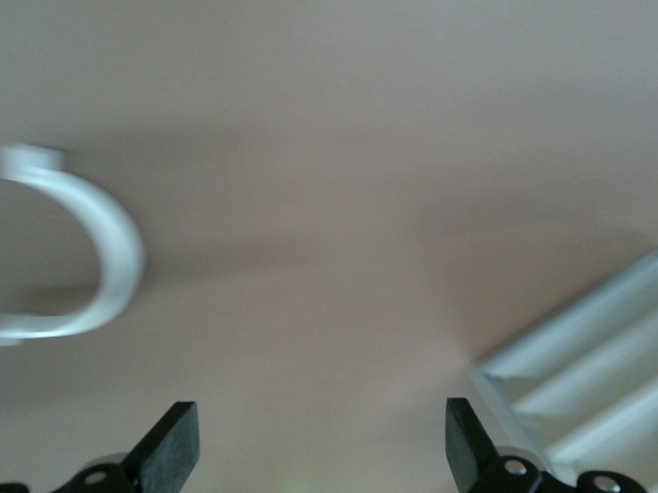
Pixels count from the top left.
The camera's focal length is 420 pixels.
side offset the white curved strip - 25.4 centimetres left
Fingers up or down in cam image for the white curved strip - up
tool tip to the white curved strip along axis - 19.2 centimetres
